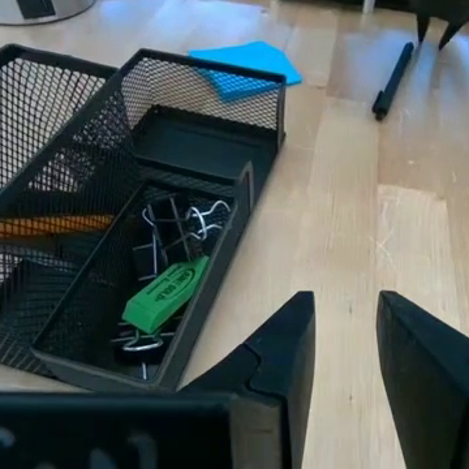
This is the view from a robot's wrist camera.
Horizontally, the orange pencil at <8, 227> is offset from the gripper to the left.
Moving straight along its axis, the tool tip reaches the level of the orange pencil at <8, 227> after 3 centimetres.
